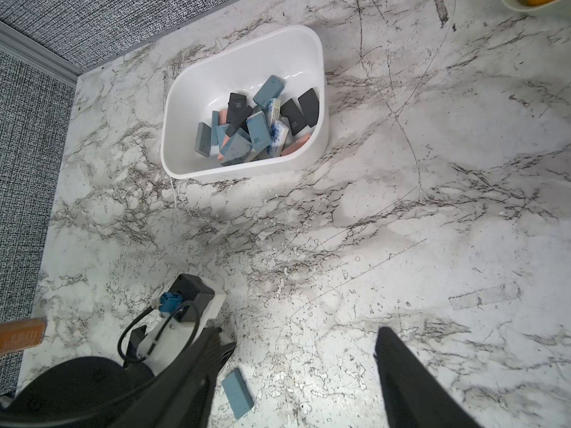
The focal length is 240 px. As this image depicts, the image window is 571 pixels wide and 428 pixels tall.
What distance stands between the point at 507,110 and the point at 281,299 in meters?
0.321

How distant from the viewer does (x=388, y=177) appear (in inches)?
10.88

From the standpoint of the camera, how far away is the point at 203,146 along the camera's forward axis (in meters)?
0.390

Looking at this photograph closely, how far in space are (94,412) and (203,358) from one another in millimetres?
120

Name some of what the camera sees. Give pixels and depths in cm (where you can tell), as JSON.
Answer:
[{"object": "blue eraser", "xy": [238, 392], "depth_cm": 30.8}, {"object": "orange bottle", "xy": [6, 339]}, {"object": "white storage box", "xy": [167, 123], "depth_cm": 36.9}]

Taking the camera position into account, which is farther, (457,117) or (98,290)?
(98,290)

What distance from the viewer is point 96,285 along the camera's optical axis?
0.481 m

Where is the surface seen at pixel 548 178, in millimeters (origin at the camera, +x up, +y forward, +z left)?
(31, 212, -251)

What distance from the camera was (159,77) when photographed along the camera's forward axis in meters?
0.509

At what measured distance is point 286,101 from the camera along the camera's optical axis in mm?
352

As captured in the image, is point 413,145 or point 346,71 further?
point 346,71

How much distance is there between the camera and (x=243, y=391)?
0.307 metres

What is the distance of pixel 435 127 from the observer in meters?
0.262

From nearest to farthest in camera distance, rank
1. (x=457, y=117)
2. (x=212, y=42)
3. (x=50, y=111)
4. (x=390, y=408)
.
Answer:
1. (x=390, y=408)
2. (x=457, y=117)
3. (x=212, y=42)
4. (x=50, y=111)

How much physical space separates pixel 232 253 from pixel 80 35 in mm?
616

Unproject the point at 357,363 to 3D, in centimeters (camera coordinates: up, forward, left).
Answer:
(-15.2, 26.2, -7.9)

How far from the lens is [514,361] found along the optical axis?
0.674ft

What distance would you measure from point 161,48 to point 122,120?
0.167m
